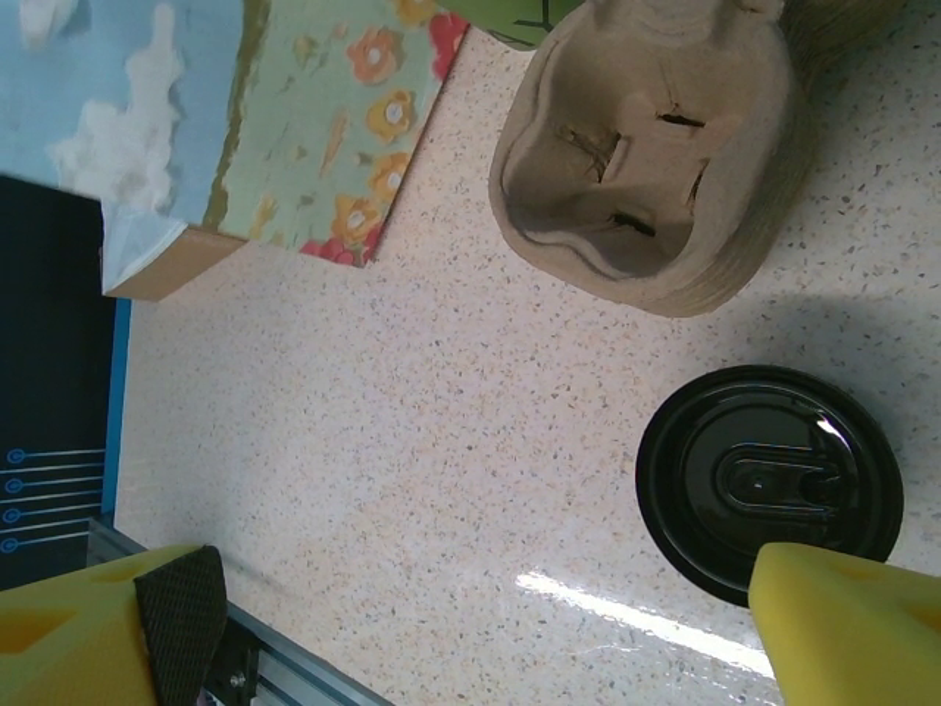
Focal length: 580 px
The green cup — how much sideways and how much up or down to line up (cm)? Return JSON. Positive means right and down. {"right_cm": 2.3, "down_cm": -9.9}
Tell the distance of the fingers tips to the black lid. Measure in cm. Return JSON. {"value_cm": 17.6}
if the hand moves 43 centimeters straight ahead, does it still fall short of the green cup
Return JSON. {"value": false}
